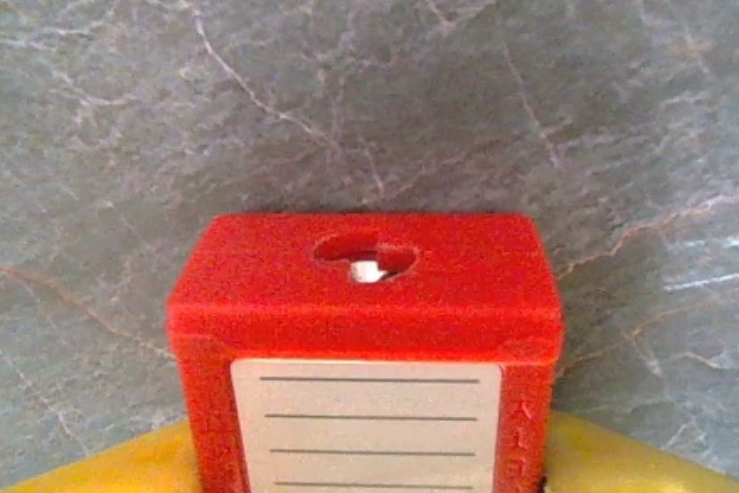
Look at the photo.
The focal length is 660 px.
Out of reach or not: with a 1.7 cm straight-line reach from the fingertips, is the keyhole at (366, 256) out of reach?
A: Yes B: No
A
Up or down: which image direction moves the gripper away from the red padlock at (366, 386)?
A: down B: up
A
